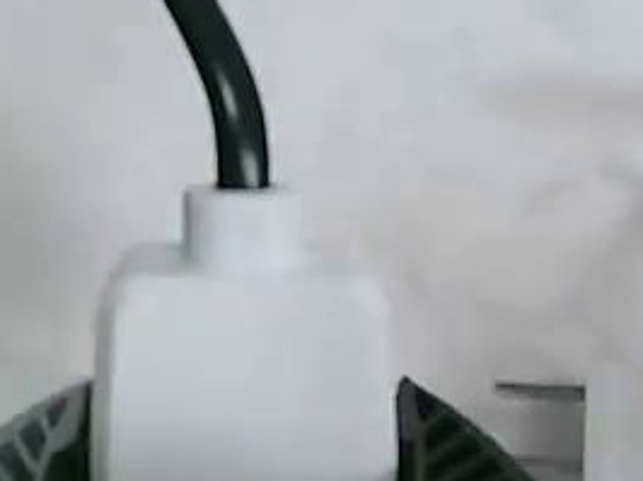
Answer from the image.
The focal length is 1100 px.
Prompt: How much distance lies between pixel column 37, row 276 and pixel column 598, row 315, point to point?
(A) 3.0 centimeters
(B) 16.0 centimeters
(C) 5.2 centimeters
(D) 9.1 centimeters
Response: (D) 9.1 centimeters

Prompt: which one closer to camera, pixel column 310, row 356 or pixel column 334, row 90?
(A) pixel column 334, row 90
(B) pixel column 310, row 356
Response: (B) pixel column 310, row 356

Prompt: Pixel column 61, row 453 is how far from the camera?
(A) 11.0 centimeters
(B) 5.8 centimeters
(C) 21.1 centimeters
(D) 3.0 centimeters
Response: (A) 11.0 centimeters

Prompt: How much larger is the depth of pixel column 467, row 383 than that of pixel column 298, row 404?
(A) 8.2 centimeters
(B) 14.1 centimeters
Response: (A) 8.2 centimeters

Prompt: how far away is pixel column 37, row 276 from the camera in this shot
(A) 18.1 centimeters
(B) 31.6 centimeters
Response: (A) 18.1 centimeters

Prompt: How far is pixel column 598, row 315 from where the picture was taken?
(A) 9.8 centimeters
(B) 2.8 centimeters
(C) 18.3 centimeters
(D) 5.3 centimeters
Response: (C) 18.3 centimeters

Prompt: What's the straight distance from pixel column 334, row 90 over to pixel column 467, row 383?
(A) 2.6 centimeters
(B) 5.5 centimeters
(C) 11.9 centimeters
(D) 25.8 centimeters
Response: (B) 5.5 centimeters

